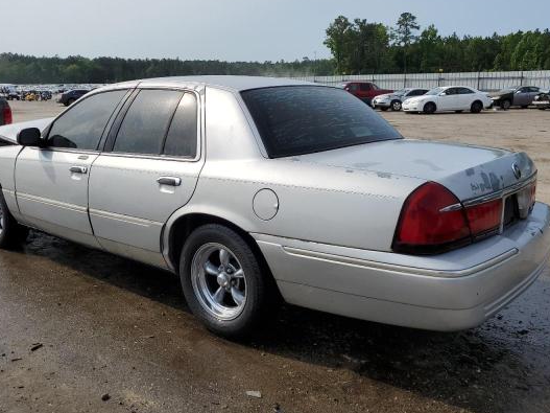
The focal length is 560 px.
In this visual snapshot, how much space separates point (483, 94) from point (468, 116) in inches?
183

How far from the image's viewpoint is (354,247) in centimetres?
273

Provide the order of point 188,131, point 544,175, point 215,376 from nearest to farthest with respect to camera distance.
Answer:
1. point 215,376
2. point 188,131
3. point 544,175

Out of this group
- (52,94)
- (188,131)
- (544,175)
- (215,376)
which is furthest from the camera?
(52,94)

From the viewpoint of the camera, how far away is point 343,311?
9.43 ft

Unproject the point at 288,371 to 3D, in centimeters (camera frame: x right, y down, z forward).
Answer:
(7, 91, 307)

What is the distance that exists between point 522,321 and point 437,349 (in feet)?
2.60

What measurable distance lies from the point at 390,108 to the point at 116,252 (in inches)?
1297

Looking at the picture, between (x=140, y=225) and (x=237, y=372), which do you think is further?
(x=140, y=225)

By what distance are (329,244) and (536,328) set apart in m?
1.75

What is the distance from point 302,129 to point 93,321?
1.89 metres

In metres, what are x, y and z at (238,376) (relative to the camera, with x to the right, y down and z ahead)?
(-0.20, 0.92, 3.00)

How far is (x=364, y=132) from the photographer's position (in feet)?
12.6

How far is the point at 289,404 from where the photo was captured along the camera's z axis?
9.04ft

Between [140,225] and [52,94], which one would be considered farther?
[52,94]

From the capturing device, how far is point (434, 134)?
668 inches

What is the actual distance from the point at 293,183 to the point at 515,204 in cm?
131

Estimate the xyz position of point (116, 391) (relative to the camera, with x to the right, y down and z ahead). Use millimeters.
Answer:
(-824, 960, 2857)

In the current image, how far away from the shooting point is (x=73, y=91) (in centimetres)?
4589

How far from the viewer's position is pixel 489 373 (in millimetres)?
3044

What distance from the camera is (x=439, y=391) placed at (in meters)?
2.87

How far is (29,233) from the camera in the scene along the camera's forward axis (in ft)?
19.3
